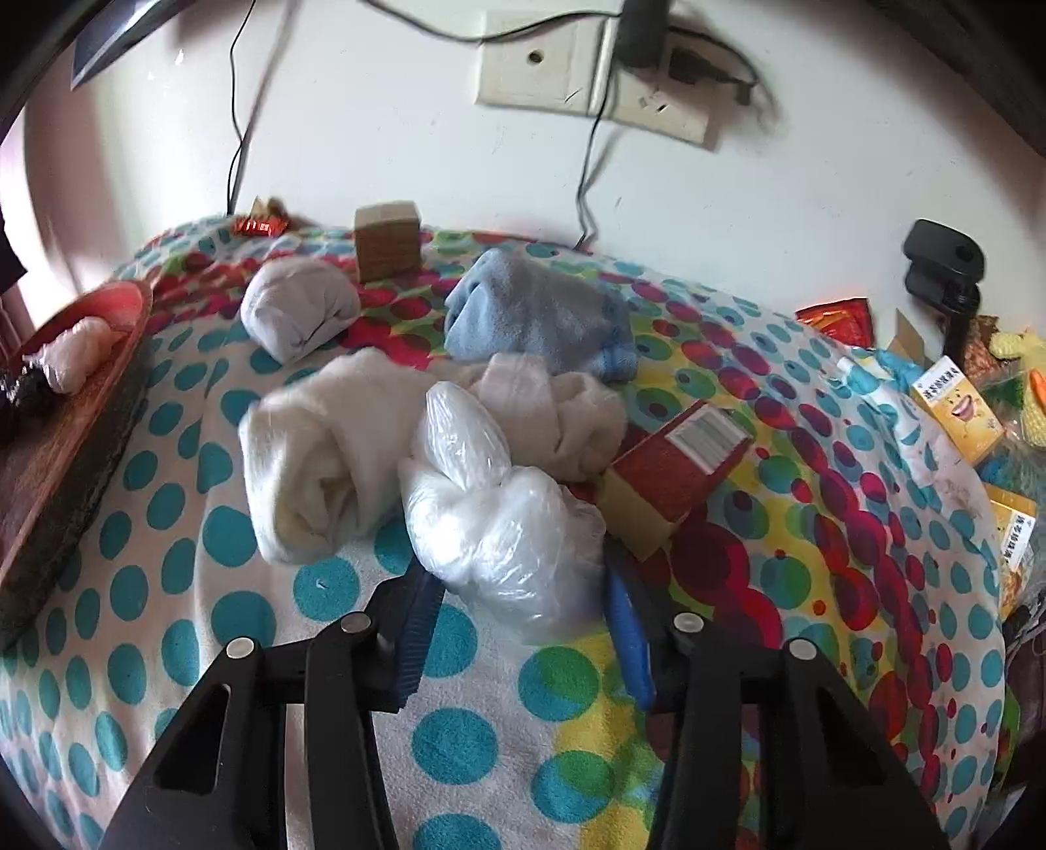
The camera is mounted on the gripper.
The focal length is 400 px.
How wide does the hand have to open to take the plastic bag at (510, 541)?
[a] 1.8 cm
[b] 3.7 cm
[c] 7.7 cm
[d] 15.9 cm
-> [b] 3.7 cm
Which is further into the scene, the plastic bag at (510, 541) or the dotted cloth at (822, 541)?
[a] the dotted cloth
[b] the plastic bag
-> [a] the dotted cloth
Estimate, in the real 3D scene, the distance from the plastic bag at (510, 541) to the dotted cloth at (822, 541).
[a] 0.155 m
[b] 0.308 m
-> [a] 0.155 m
